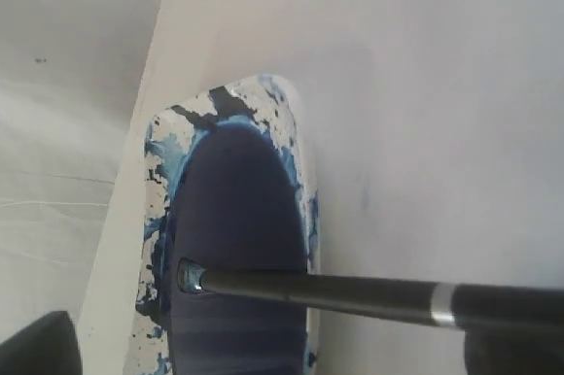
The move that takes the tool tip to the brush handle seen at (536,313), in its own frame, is 0.05 m to the right, 0.03 m up and 0.03 m back.
